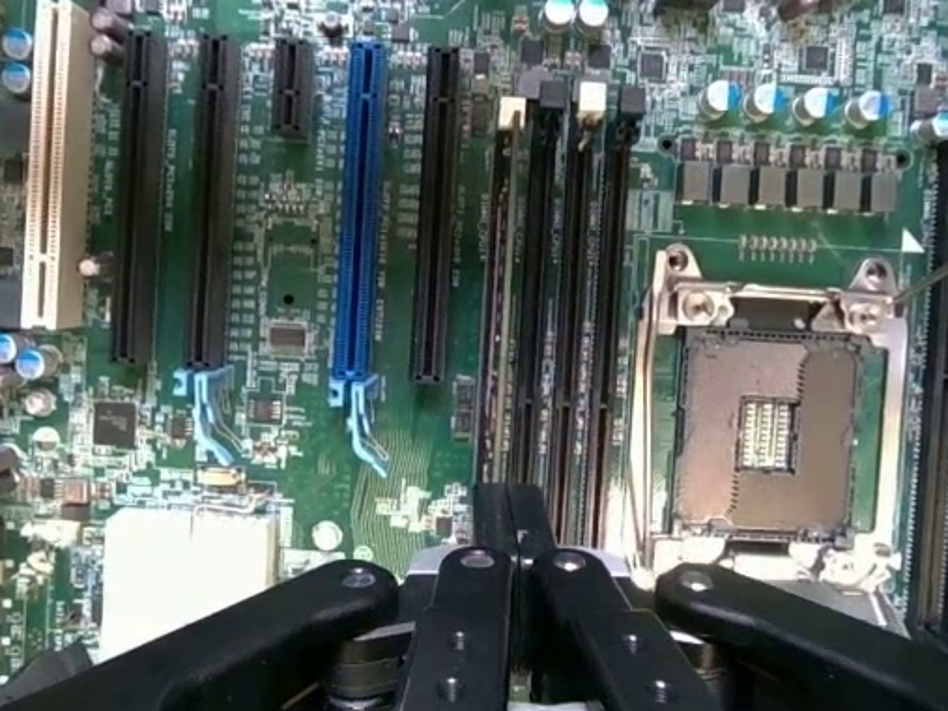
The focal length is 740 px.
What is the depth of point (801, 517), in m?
0.205
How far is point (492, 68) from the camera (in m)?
0.204
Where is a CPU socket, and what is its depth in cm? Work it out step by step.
Pixel: (769, 423)
Endpoints: (634, 405), (901, 421)
Apparent size = sqrt((901 - 634)**2 + (421 - 405)**2) = 267 px
Real size ~ 7.6 cm
Depth = focal length * real size / apparent size = 740 * 7.6 / 267 = 21.1 cm
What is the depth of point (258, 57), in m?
0.204
